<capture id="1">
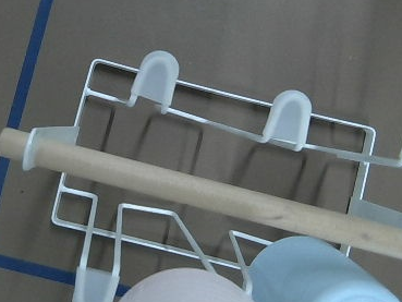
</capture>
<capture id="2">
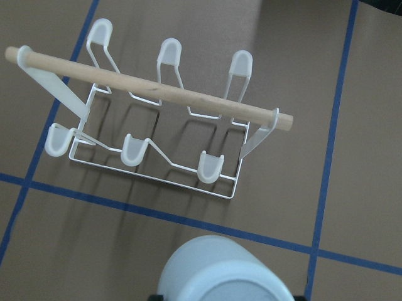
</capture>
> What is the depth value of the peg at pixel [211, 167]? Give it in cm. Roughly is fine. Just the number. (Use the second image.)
25
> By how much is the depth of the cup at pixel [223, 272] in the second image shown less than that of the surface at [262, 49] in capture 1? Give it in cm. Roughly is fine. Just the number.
26
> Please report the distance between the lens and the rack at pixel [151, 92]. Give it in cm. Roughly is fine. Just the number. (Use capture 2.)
24
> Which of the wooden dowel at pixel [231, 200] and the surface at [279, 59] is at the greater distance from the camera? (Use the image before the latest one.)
surface at [279, 59]
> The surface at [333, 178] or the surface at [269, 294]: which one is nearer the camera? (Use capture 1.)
surface at [269, 294]
